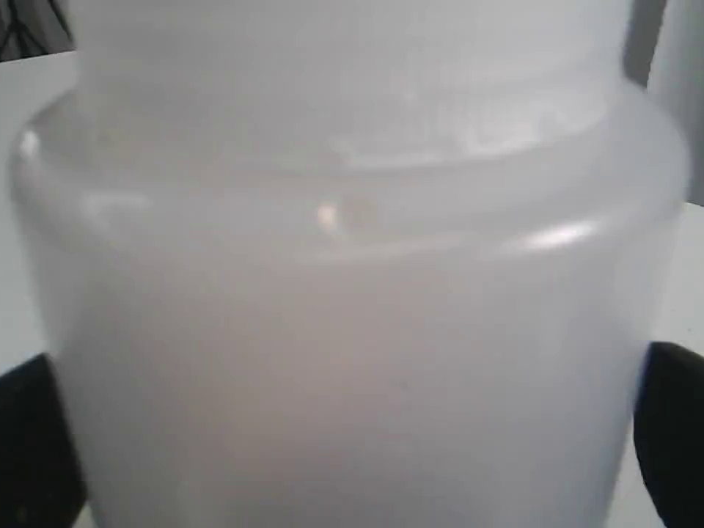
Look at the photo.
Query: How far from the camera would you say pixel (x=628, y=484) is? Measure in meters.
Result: 0.207 m
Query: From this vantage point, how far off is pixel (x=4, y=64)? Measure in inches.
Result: 25.6 in
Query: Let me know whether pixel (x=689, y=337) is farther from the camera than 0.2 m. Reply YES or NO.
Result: YES
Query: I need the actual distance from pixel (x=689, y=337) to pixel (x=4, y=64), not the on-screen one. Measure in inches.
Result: 25.6 in
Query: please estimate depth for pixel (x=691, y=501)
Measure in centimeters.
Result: 9.8 cm
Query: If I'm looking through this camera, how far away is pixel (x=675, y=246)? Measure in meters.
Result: 0.345 m
